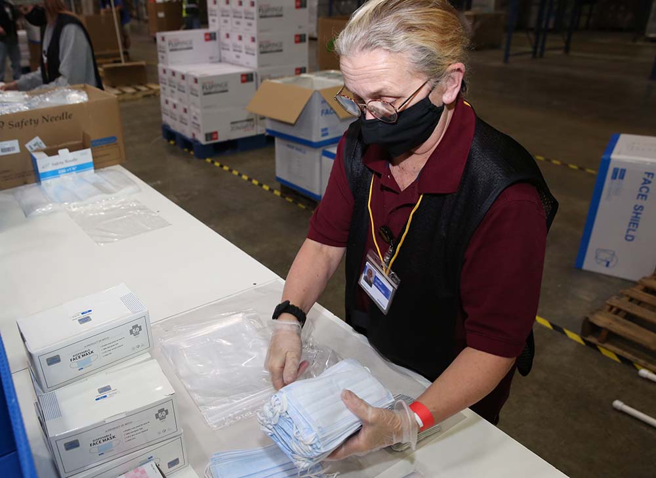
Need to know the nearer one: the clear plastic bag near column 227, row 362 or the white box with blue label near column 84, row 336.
the white box with blue label
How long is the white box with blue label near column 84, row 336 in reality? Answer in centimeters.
18.9 centimetres
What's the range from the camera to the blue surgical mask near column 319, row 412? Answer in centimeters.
105.1 centimetres
